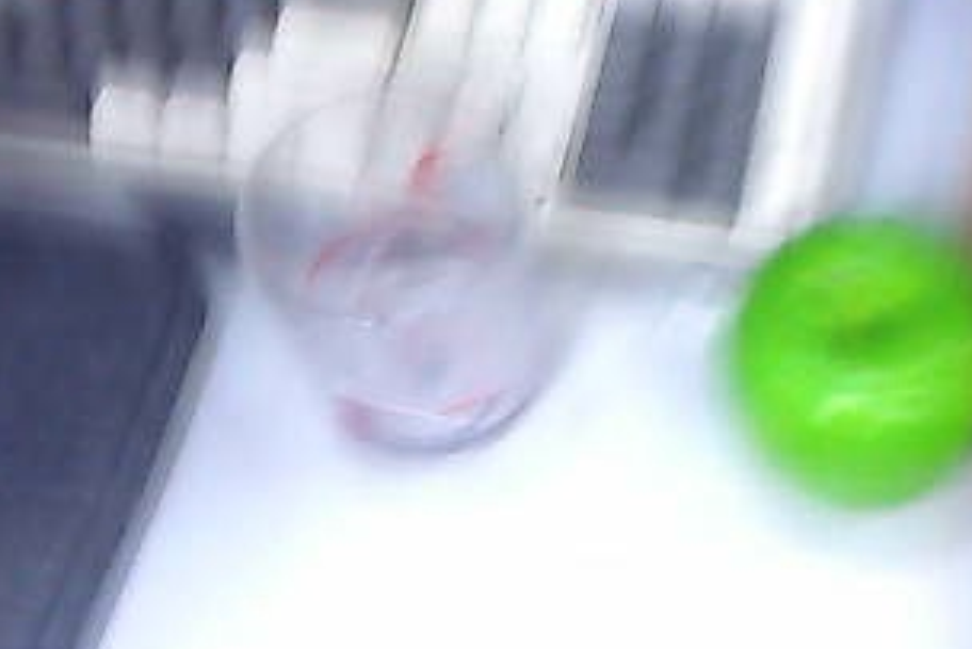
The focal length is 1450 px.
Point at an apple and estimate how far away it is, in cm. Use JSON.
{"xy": [877, 334], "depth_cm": 38.5}
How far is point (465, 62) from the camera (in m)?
0.470
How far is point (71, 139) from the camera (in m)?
0.482
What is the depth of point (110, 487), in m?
0.437
